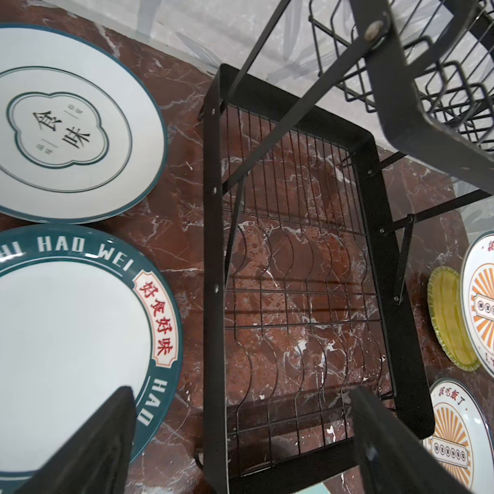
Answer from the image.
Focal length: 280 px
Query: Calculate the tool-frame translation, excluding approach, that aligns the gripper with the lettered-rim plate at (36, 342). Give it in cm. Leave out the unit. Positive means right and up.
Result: [-16.9, -7.8]
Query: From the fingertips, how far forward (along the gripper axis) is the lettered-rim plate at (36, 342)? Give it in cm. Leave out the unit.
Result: 10.4
